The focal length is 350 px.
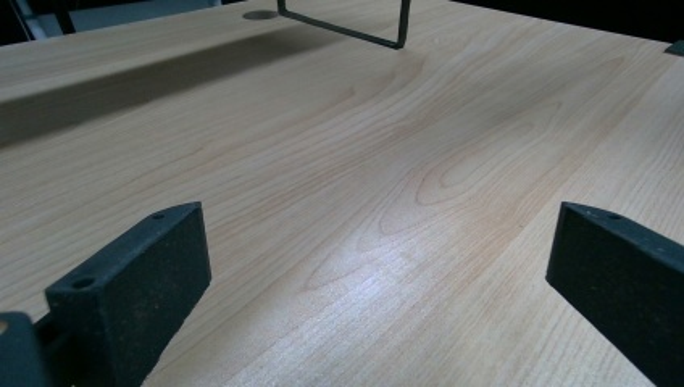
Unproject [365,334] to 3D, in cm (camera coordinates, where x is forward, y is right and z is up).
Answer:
(9.7, 0.6, -3.9)

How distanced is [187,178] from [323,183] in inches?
2.26

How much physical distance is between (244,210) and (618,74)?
25.8 cm

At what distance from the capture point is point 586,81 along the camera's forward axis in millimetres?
224

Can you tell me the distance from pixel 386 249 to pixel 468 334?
0.120ft

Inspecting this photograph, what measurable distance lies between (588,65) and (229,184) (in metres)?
0.26

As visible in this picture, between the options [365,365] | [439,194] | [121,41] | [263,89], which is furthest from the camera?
[121,41]

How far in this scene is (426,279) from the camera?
0.11 meters

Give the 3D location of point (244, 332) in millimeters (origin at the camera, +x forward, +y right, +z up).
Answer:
(97, -27, -38)

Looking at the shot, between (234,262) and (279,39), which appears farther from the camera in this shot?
(279,39)

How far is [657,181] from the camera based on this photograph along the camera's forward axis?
149mm

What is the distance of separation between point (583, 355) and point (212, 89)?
0.21 m

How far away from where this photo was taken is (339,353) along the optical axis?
0.09 m

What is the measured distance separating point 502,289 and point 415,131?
0.09 meters

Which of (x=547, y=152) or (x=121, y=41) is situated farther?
(x=121, y=41)

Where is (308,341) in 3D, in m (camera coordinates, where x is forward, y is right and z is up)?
(0.095, -0.009, -0.040)

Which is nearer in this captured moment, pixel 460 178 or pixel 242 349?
pixel 242 349

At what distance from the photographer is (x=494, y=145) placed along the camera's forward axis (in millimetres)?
168

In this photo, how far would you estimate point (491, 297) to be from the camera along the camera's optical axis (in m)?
0.11

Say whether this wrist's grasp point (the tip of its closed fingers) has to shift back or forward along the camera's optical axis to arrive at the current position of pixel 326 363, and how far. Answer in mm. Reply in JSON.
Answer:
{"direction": "back", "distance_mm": 23}

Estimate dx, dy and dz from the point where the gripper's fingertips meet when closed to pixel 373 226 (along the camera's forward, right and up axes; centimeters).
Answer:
(1.4, 0.2, -0.4)

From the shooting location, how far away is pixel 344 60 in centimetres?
24.8

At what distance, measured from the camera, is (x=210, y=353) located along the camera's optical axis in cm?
9.2

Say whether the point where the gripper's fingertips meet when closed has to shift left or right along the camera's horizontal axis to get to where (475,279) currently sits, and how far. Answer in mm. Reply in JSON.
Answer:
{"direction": "right", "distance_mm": 33}

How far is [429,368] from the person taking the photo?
9.0 centimetres

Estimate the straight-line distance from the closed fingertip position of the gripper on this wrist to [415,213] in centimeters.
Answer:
2.7

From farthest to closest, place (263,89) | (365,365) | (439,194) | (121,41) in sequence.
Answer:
(121,41) → (263,89) → (439,194) → (365,365)
